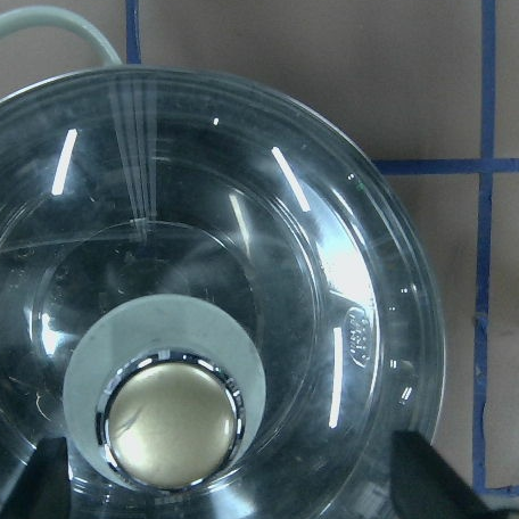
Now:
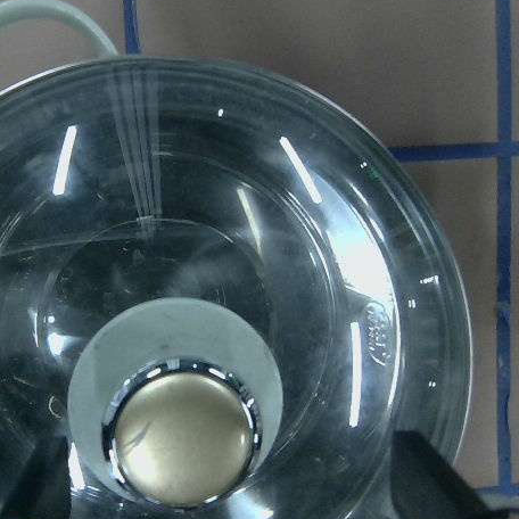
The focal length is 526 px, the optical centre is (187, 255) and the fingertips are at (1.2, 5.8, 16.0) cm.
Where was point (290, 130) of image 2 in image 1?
[282, 140]
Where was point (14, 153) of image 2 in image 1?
[18, 153]
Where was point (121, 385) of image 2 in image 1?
[114, 374]
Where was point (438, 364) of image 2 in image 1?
[414, 369]
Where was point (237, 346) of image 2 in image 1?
[224, 341]
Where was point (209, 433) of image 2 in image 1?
[196, 419]
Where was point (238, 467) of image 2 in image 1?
[222, 453]
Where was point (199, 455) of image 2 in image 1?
[186, 440]
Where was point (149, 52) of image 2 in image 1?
[150, 62]
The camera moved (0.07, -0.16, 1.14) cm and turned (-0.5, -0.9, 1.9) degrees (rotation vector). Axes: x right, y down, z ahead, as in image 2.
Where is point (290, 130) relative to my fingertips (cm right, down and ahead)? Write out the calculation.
Same point in image 1: (282, 140)
Lens distortion: small
With the camera's turn undone = (282, 140) rotated by (0.5, 0.9, -1.9) degrees = (287, 132)
Disparity in x = 287 - 290 = -3 px, too small to triangulate
Depth ~ 20.6 cm
Right of the camera = (x - centre x) * depth / focal length = (290 - 187) * 20.6 / 526 = 4.0 cm
Down from the camera = (y - centre y) * depth / focal length = (130 - 255) * 20.6 / 526 = -4.9 cm
From the fingertips = (right, down, depth) - fingertips = (4.0, -4.9, 20.6) - (1.2, 5.8, 16.0) = (2.8, -10.7, 4.6) cm
Between the fingers? no
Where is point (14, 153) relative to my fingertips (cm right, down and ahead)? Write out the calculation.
Same point in image 1: (18, 153)
Lens distortion: small, but the parallax is too slight for a reliable depth
Depth ~ 20.5 cm
Right of the camera = (x - centre x) * depth / focal length = (14 - 187) * 20.5 / 526 = -6.7 cm
Down from the camera = (y - centre y) * depth / focal length = (153 - 255) * 20.5 / 526 = -4.0 cm
From the fingertips = (right, down, depth) - fingertips = (-6.7, -4.0, 20.5) - (1.2, 5.8, 16.0) = (-7.9, -9.8, 4.5) cm
Between the fingers? no
